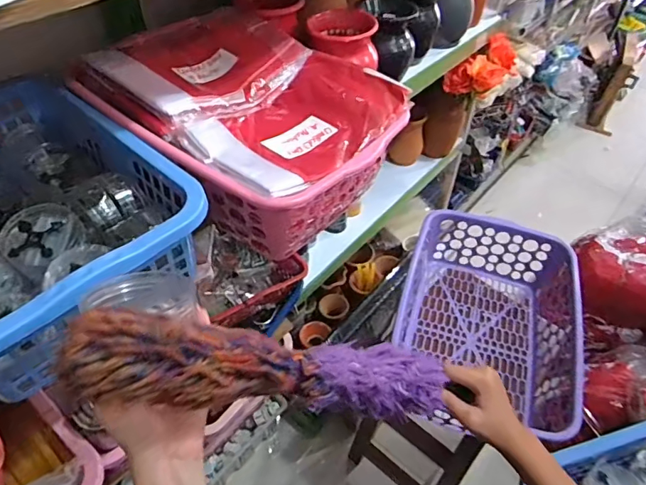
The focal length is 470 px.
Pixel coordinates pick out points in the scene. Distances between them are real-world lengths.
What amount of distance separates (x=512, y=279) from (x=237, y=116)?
727 mm

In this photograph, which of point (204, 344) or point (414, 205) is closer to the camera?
point (204, 344)

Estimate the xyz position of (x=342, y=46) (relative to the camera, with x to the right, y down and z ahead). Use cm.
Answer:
(3.5, -34.8, 84.7)

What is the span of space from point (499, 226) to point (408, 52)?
0.409m

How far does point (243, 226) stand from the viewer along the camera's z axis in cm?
62.8

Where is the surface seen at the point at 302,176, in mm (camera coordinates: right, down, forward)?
(-25, -83, 595)

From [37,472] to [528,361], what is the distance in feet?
2.866

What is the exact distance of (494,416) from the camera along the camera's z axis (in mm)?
500

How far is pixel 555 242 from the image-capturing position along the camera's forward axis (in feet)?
3.173

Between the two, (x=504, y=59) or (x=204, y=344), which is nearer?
(x=204, y=344)

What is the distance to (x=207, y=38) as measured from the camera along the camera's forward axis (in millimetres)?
776

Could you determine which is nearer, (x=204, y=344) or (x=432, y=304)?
(x=204, y=344)

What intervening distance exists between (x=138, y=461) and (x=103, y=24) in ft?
2.688

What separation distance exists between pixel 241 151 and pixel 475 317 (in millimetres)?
650

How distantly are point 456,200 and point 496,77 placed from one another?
0.862m

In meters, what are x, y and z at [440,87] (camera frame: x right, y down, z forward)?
(0.322, -0.423, 1.295)

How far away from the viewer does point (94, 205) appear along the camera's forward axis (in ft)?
1.976

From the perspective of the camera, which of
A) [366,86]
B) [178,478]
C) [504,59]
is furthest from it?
[504,59]

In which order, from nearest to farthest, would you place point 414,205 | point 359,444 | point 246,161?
point 246,161 < point 359,444 < point 414,205

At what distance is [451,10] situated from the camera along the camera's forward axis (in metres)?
1.095

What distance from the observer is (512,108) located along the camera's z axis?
2035mm

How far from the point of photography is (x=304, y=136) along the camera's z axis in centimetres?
66.8

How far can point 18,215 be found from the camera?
61.0 centimetres
